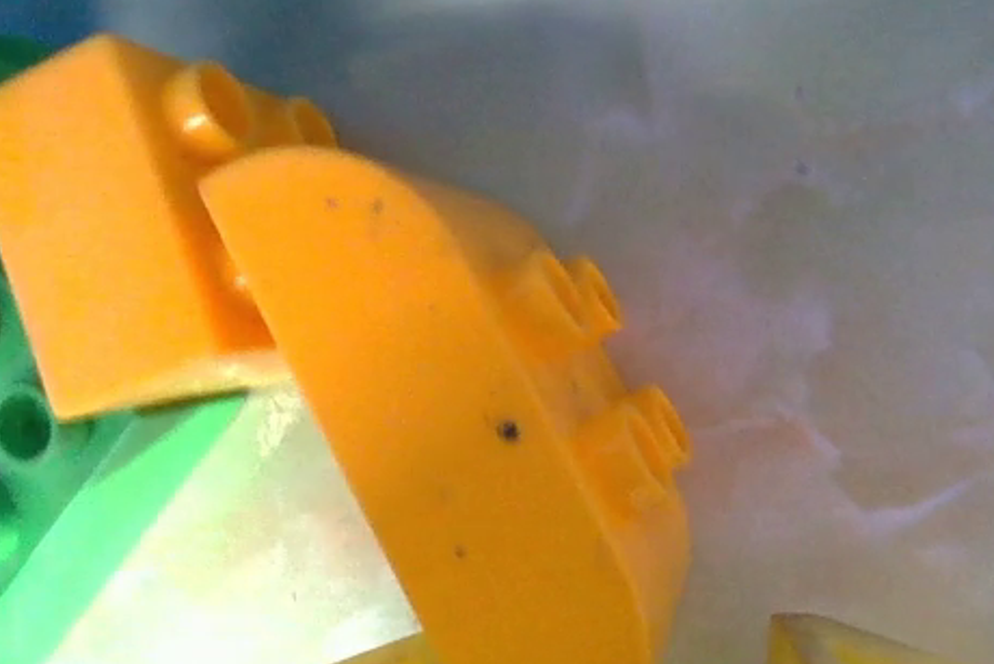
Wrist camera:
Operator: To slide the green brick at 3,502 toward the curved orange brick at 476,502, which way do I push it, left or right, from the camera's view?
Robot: Right.
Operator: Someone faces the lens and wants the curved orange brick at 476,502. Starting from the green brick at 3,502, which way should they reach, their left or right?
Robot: Left.
